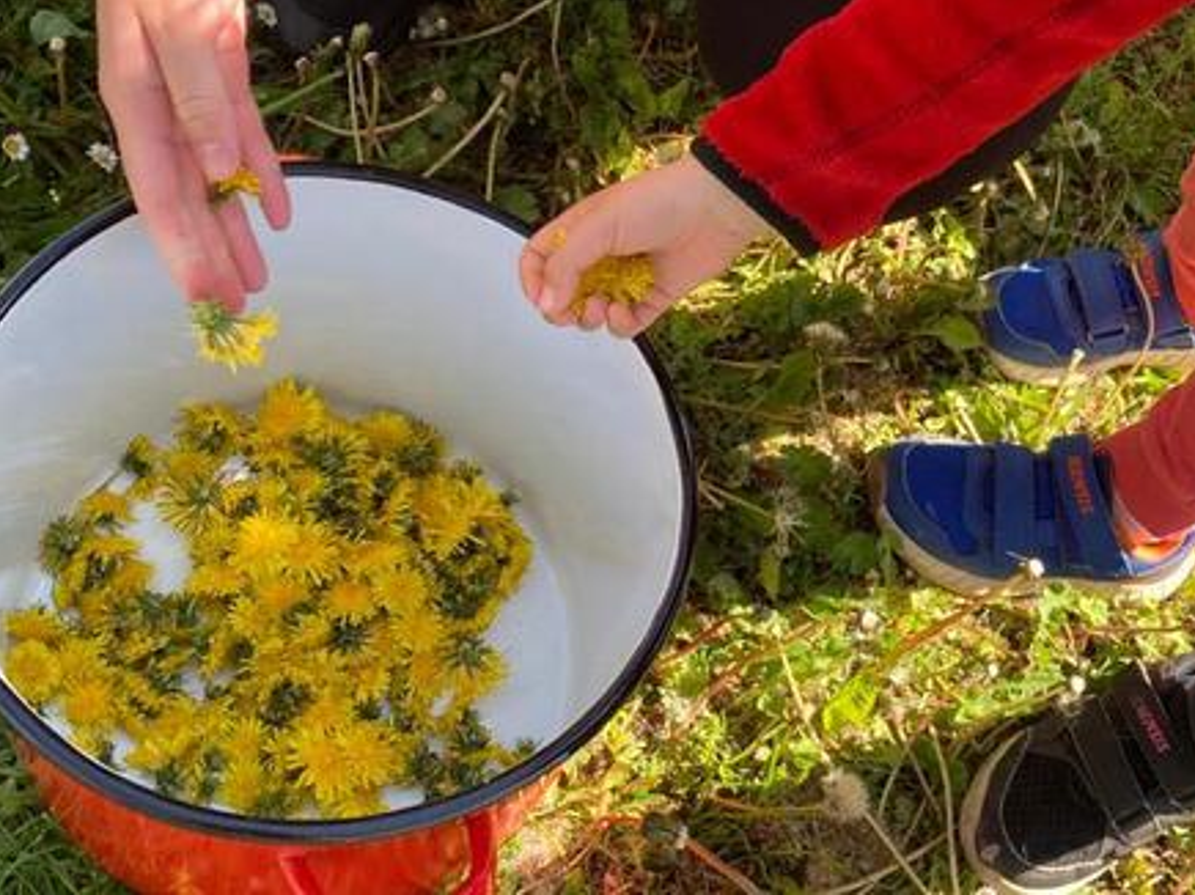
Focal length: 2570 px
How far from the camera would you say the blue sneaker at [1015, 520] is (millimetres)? 1486 millimetres
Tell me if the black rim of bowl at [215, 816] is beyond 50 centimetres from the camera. Yes
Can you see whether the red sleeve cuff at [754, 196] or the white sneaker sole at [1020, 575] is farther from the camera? The white sneaker sole
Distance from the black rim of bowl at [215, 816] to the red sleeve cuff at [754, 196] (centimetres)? 34.5 centimetres
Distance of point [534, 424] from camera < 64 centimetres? No
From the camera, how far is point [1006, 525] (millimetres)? 1486 millimetres
